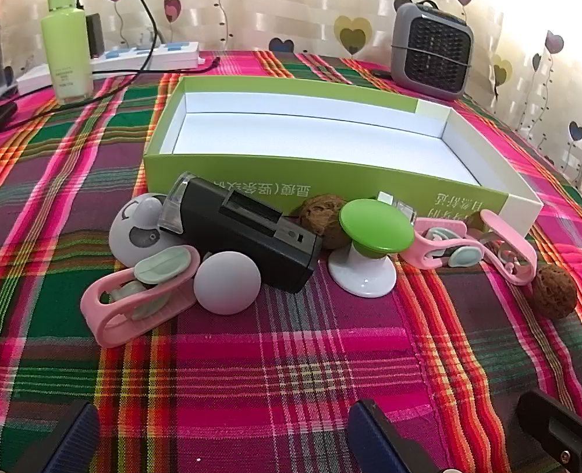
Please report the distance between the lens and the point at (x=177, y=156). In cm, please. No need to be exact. 17 cm.
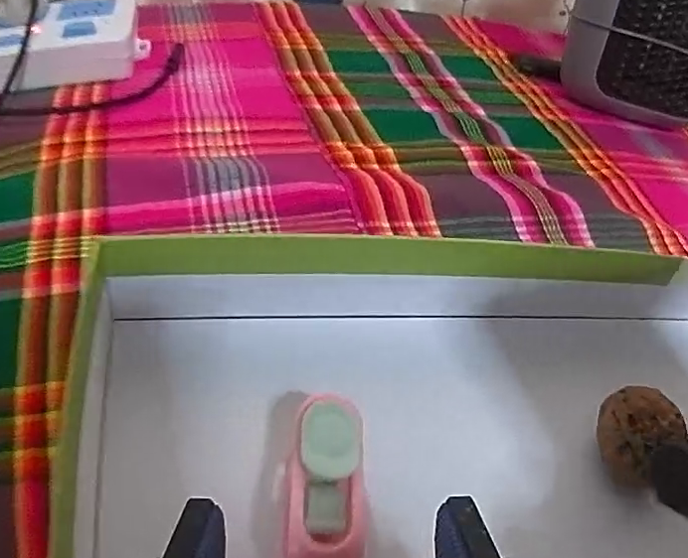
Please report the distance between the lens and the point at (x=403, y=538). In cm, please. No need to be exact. 15 cm.
